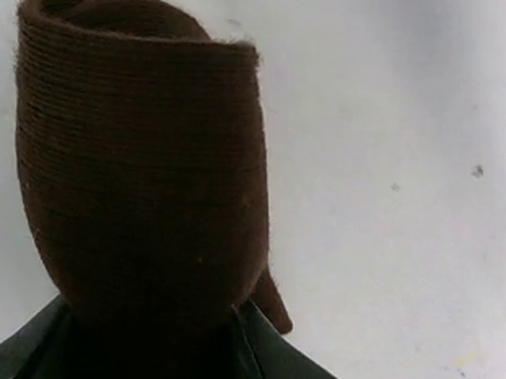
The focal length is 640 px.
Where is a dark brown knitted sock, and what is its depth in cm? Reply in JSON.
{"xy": [140, 140], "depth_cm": 10.2}
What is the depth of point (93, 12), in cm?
12.3
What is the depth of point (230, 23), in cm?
14.3
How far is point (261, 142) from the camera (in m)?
0.116
